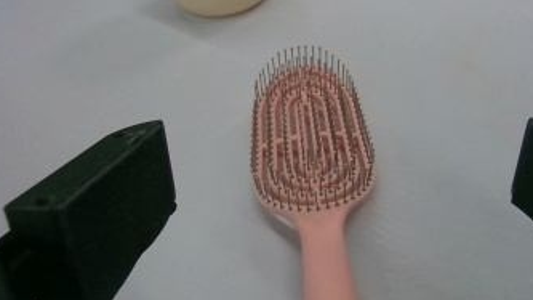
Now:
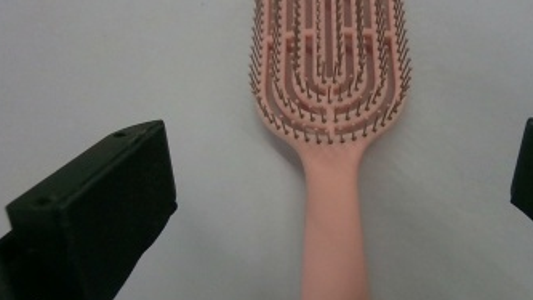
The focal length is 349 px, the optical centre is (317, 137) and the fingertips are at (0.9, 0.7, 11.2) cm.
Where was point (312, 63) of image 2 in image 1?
[299, 157]
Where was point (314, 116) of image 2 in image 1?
[303, 193]
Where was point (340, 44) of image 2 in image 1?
[319, 143]
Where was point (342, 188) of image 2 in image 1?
[332, 244]
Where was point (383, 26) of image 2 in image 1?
[350, 129]
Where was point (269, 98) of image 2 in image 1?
[266, 185]
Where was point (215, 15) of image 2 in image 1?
[219, 134]
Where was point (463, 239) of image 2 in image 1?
[444, 287]
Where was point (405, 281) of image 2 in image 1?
out of view
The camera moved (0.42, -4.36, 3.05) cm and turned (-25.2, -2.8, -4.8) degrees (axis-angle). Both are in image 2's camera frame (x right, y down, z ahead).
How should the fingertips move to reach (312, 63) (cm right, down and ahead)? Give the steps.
Match in image 1: (299, 157)
Lens distortion: small
Without the rotation = (299, 157) rotated by (25.2, 2.8, 4.8) degrees = (321, -4)
Disparity in y = -4 − 63 = -67 px
Pixels from centre = -4 − 137 = -141 px
Depth = (focal length × move down − pixels from centre × move ahead) / disparity = (349 × (-4.36) − (-141) × 3.05) / (-67) = (-1521.64 − (-430.05)) / (-67) = -1091.59 / (-67) = 16.3 cm
Right of the camera = (x − centre x) × depth / focal length = (312 − 317) × 16.3 / 349 = -0.2 cm
Down from the camera = (y − centre y) × depth / focal length = (63 − 137) × 16.3 / 349 = -3.5 cm
Offset = (right, down, depth) − fingertips = (-0.2, -3.5, 16.3) − (0.9, 0.7, 11.2) = (-1.1, -4.2, 5.1) cm
Between the fingers? no
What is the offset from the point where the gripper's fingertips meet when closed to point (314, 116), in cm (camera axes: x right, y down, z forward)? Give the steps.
Match in image 1: (303, 193)
Lens distortion: small
Without the rotation = (303, 193) rotated by (25.2, 2.8, 4.8) degrees = (322, 36)
Disparity in y = 36 − 116 = -80 px
Pixels from centre = 36 − 137 = -101 px
Depth = (focal length × move down − pixels from centre × move ahead) / disparity = (349 × (-4.36) − (-101) × 3.05) / (-80) = (-1521.64 − (-308.05)) / (-80) = -1213.59 / (-80) = 15.2 cm
Right of the camera = (x − centre x) × depth / focal length = (314 − 317) × 15.2 / 349 = -0.1 cm
Down from the camera = (y − centre y) × depth / focal length = (116 − 137) × 15.2 / 349 = -0.9 cm
Offset = (right, down, depth) − fingertips = (-0.1, -0.9, 15.2) − (0.9, 0.7, 11.2) = (-1.0, -1.6, 4.0) cm
Between the fingers? no
